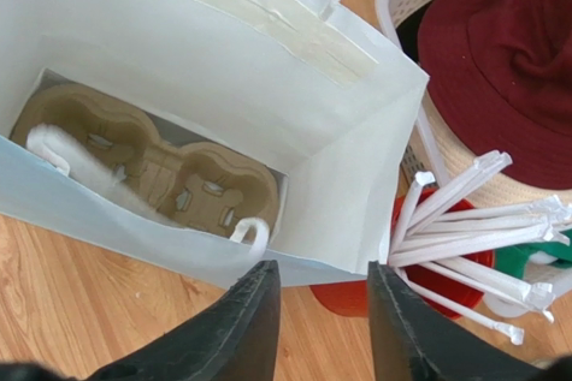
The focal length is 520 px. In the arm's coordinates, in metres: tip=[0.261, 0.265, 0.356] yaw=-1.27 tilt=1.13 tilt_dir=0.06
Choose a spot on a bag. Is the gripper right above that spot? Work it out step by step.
Bag: pixel (146, 11)
Going straight down, the gripper lands at: (150, 297)
Error right in the picture: about -0.037 m
Error up in the picture: about 0.167 m
Picture right, in the arm's axes = (cos(yaw), sin(yaw)) = (cos(-1.27), sin(-1.27)) = (0.296, -0.955)
Picture up, in the arm's axes = (-sin(yaw), cos(yaw)) = (0.955, 0.296)
Move = error right * picture right + error up * picture up = -0.037 * (0.296, -0.955) + 0.167 * (0.955, 0.296) = (0.149, 0.085) m
Goal = tip + move = (0.261, 0.265) + (0.149, 0.085) = (0.410, 0.350) m
Distance to move = sqrt(0.149^2 + 0.085^2) = 0.172 m
Lined up (within 0.02 m)? 0.172 >= 0.02, so no
